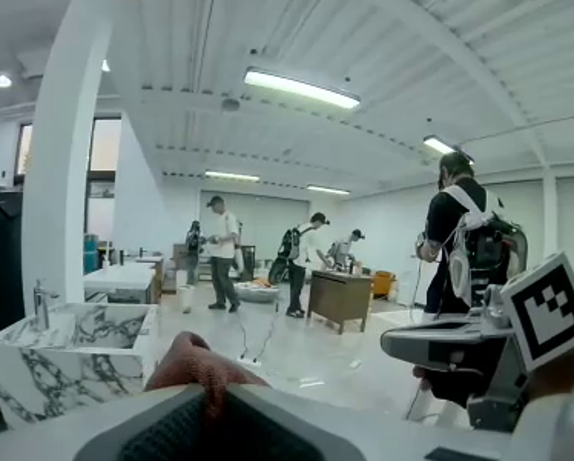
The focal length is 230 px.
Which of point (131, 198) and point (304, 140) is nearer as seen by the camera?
point (304, 140)

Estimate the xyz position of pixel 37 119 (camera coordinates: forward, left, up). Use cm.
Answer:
(66.0, 109.5, 61.2)

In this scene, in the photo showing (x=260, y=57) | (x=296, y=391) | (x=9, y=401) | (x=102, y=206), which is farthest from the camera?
(x=102, y=206)

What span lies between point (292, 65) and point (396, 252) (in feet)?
14.680

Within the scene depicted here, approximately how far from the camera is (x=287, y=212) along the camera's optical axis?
595.5cm

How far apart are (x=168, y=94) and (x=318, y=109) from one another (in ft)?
6.200

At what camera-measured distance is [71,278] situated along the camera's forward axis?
748 mm

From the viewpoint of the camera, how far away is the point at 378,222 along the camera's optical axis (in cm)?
595.5

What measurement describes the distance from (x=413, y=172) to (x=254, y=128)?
3.440 m

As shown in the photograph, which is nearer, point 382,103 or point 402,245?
point 382,103

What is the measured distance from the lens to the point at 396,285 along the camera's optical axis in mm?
5225

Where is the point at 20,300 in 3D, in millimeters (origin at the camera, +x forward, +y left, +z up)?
(623, 1294, -305)

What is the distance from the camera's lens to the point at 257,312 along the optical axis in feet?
11.349

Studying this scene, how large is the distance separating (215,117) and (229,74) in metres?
0.924

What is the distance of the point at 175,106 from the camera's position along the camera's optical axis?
8.022 feet

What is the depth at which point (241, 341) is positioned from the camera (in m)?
2.299

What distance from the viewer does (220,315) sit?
307.1cm

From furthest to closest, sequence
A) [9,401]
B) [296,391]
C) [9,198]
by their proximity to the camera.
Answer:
1. [296,391]
2. [9,198]
3. [9,401]

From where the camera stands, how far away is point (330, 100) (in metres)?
2.333

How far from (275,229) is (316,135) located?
2656mm

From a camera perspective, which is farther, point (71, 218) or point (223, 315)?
point (223, 315)

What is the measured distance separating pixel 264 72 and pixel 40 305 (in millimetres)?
2273

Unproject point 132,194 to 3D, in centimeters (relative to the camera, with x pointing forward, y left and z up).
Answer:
(479.6, 360.9, 101.1)
